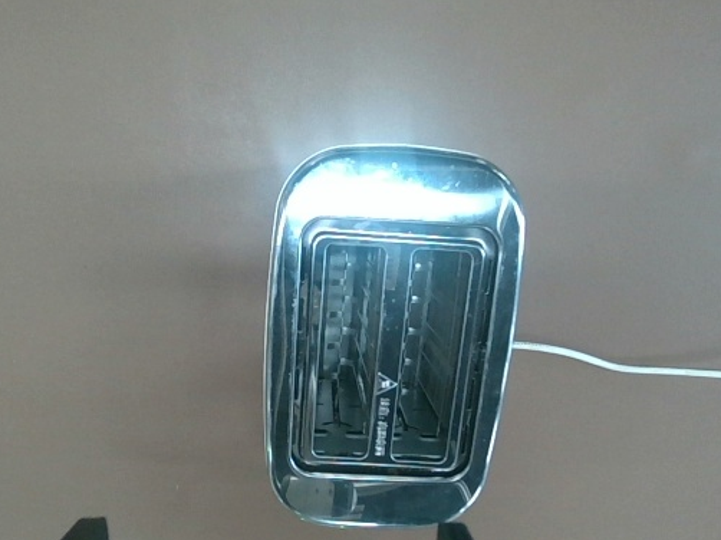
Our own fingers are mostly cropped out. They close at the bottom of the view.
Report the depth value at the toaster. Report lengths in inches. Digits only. 13.7
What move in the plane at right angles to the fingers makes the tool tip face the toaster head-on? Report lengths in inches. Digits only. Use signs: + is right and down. (2.4, -1.0)
